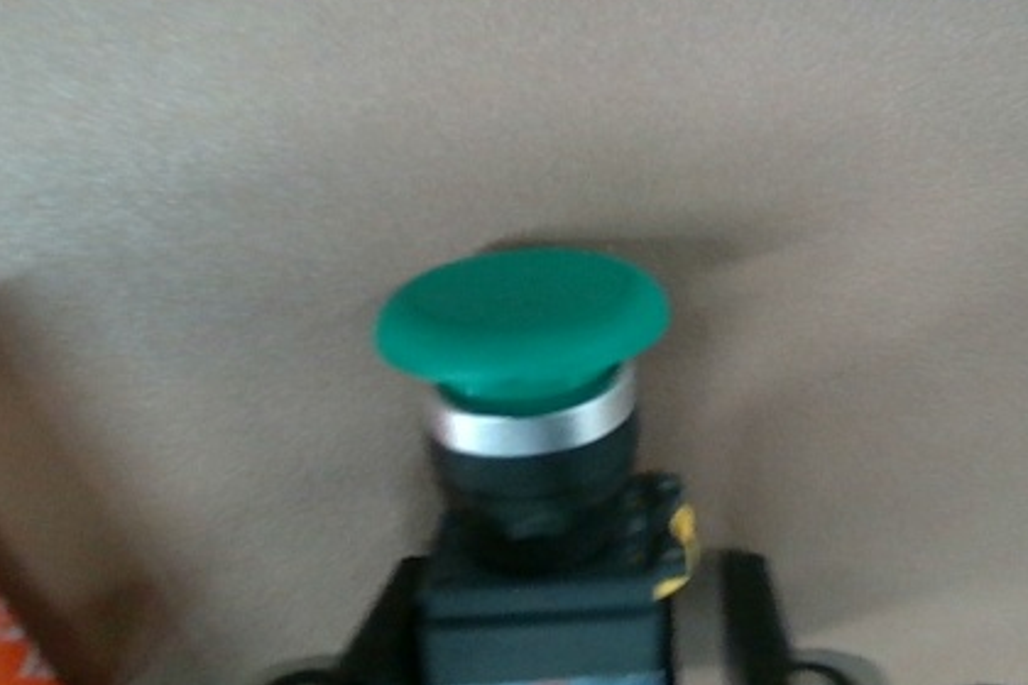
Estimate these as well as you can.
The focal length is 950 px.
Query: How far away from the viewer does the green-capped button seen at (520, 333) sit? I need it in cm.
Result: Approximately 12.0 centimetres
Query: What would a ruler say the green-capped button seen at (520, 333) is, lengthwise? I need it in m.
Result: Approximately 0.037 metres
